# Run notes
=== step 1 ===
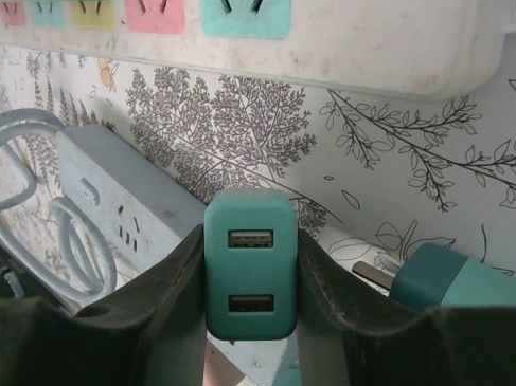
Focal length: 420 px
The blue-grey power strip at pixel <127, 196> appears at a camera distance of 19.9cm.
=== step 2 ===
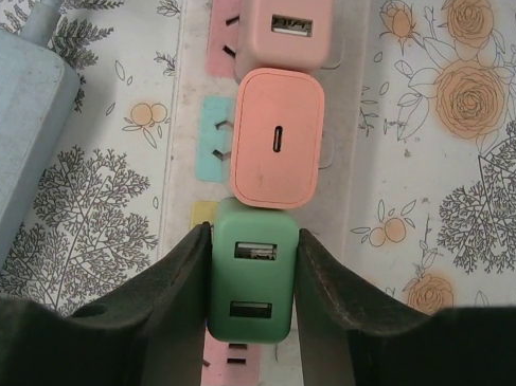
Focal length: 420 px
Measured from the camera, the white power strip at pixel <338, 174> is 17.5cm away.
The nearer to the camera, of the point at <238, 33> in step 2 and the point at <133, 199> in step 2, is the point at <238, 33> in step 2.
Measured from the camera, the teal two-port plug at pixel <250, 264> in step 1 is 11.4cm away.
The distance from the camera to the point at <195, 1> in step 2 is 16.3cm.
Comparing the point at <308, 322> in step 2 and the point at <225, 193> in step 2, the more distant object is the point at <225, 193> in step 2.
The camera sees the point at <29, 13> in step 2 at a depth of 18.2cm.
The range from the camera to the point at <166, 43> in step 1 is 14.0cm.
